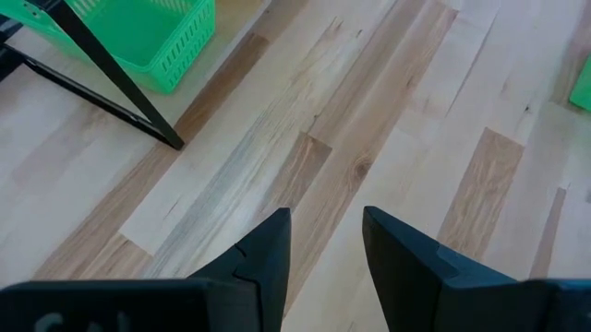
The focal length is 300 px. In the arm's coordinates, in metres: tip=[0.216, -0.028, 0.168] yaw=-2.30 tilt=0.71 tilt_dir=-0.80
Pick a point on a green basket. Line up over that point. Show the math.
Green basket: at (154, 32)
Where the gripper would land: (298, 258)
Offset right in the image ≈ -0.161 m
Offset up in the image ≈ 0.237 m
Image right, in the arm's axes = (cos(yaw), sin(yaw)) = (cos(-2.30), sin(-2.30)) = (-0.666, -0.746)
Image up, in the arm's axes = (-sin(yaw), cos(yaw)) = (0.746, -0.666)
Move = offset right × image right + offset up × image up = -0.161 × (-0.666, -0.746) + 0.237 × (0.746, -0.666) = (0.284, -0.038) m
Goal = tip + move = (0.216, -0.028) + (0.284, -0.038) = (0.500, -0.066) m
Length of the move = √(0.284² + (-0.038)²) = 0.287 m
Lined up to begin with (within 0.02 m)? 0.287 ≥ 0.02, so no
